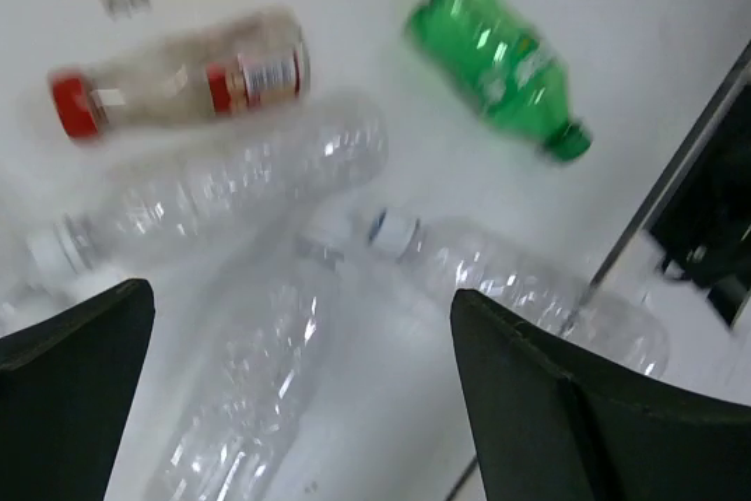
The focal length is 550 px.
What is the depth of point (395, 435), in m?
0.372
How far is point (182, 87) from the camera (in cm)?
31.9
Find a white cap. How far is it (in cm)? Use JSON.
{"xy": [392, 233], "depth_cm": 35.0}
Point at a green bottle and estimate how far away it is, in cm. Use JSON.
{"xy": [494, 55], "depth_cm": 37.4}
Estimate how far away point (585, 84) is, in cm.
45.7
